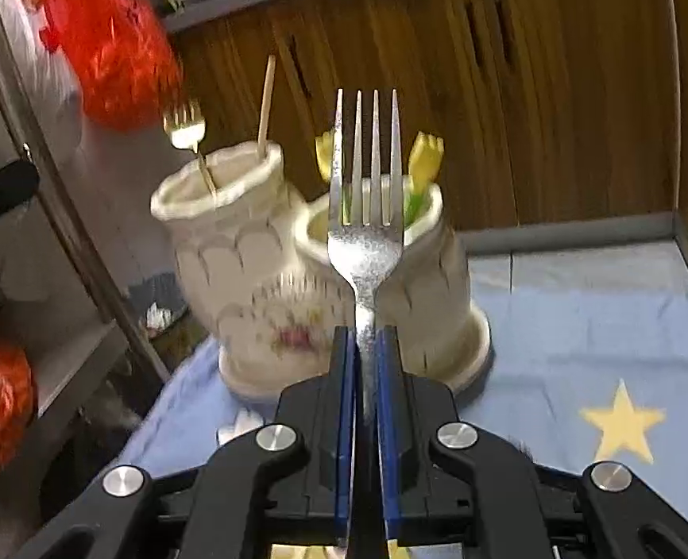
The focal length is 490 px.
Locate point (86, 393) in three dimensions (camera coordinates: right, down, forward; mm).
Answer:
(-302, 141, 511)

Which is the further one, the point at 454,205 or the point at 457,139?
the point at 454,205

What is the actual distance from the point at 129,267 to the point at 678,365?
1.050m

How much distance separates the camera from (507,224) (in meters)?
1.154

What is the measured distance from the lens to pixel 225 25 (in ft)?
3.325

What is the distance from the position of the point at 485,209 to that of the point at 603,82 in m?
0.420

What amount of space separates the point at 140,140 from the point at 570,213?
3.422 feet

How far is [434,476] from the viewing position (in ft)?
0.249

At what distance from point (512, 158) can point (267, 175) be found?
91.9cm

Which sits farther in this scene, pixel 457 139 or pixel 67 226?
pixel 457 139

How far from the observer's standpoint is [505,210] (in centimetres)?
113.0

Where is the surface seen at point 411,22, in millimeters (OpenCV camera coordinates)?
(140, -531, 909)

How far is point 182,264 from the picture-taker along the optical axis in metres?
0.267

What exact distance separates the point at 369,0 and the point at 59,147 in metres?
0.680

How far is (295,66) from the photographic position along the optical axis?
1039mm

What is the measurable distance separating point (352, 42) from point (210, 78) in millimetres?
382

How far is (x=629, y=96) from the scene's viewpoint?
0.861m

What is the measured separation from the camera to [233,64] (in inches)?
42.17

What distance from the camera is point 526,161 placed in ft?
3.384

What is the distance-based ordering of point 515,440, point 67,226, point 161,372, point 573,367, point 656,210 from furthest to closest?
point 656,210 > point 161,372 > point 67,226 > point 573,367 > point 515,440

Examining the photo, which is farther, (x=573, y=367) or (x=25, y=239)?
(x=25, y=239)

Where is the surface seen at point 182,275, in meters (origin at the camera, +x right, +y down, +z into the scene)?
(-0.093, -0.001, 0.272)

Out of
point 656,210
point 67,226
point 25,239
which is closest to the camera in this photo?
point 67,226
